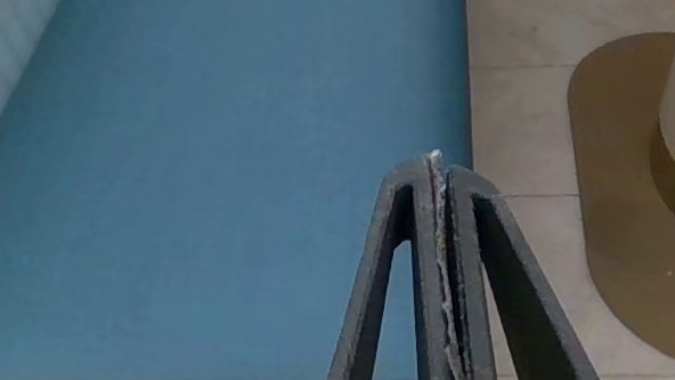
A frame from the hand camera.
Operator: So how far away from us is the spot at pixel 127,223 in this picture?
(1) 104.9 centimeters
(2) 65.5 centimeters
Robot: 2
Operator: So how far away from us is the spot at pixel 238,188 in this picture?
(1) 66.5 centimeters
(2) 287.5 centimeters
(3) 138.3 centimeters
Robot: 1
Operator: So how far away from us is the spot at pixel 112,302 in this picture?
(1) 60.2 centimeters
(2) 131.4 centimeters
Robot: 1
